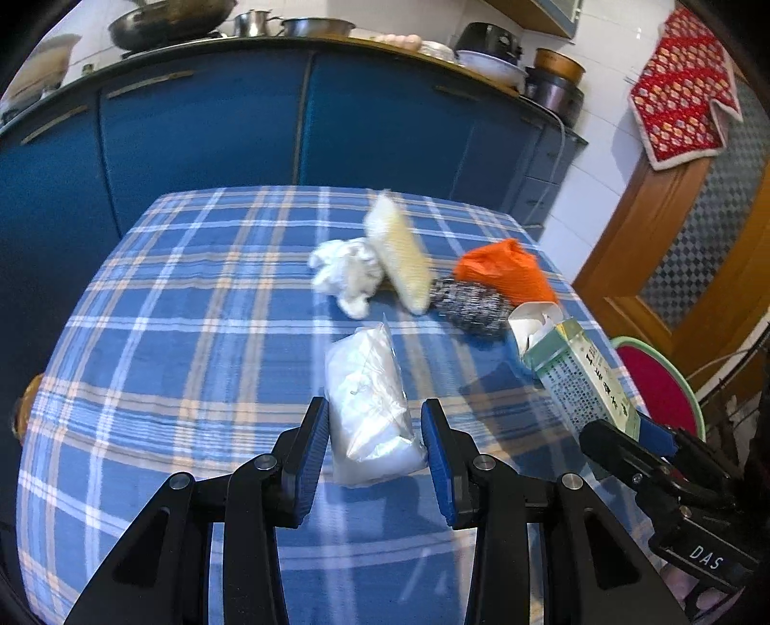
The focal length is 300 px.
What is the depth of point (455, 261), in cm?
30.3
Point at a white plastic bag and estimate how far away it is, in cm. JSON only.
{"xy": [375, 445], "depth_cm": 10.2}
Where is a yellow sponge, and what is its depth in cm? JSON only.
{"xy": [386, 226], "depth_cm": 19.6}
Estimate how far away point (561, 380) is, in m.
0.122
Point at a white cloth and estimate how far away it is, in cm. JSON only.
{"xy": [349, 268], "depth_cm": 19.5}
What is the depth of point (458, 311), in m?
0.212
